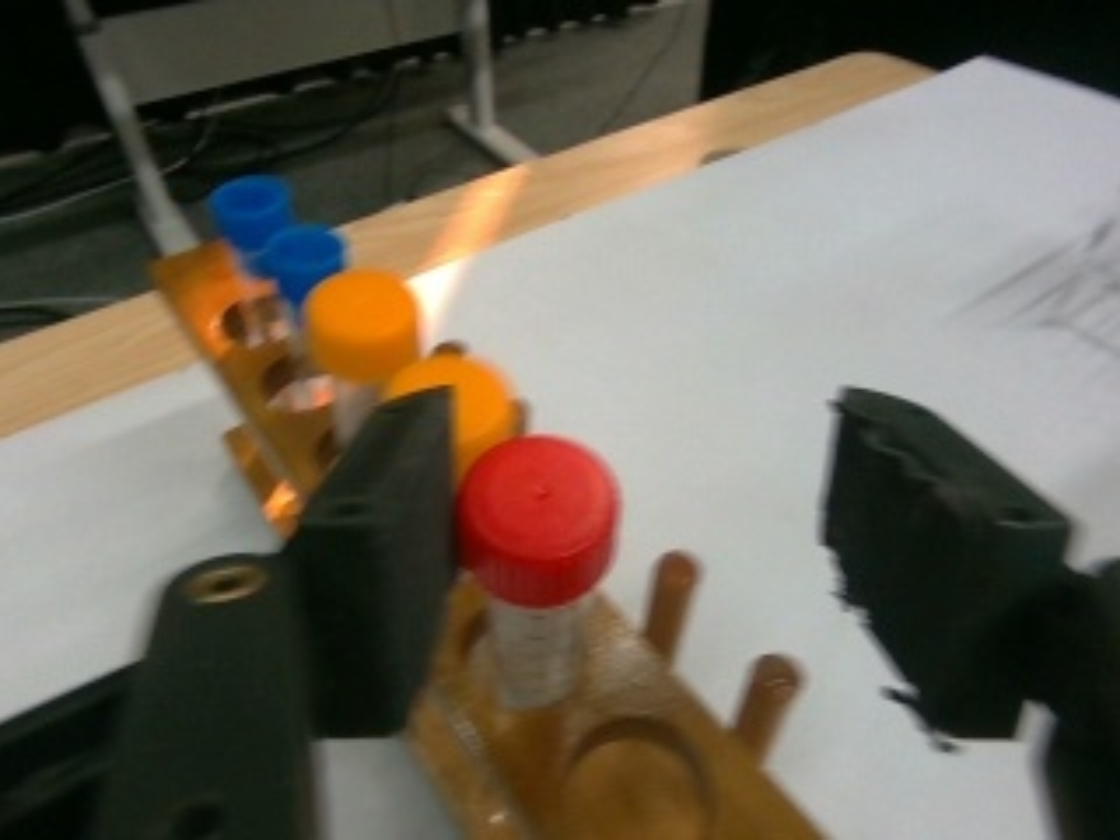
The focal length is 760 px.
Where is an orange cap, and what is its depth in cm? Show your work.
Location: (358, 313)
Edges: (306, 325), (418, 325)
Apparent span = 418 - 306 = 112 px
Real span ~ 2.0 cm
Distance from the camera = focal length * real span / apparent span = 760 * 2.0 / 112 = 13.6 cm
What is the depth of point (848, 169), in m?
0.444
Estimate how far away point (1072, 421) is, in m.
0.297
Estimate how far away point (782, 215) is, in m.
0.407
